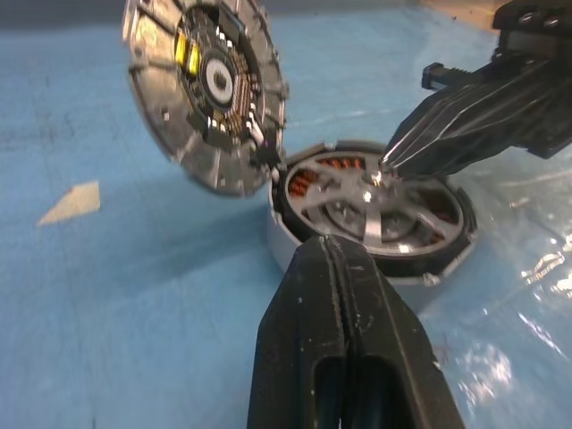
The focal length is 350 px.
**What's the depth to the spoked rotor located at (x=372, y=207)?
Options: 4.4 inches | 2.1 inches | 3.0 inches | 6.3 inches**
6.3 inches

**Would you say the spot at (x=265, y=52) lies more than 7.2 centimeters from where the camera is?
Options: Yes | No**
Yes

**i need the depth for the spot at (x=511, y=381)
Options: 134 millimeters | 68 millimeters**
134 millimeters

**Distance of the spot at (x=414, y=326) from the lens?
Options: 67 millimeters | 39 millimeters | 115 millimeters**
67 millimeters

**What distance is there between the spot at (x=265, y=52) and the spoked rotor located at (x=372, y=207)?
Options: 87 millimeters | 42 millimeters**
87 millimeters

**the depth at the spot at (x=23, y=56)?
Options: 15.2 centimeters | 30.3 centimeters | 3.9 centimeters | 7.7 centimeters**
30.3 centimeters

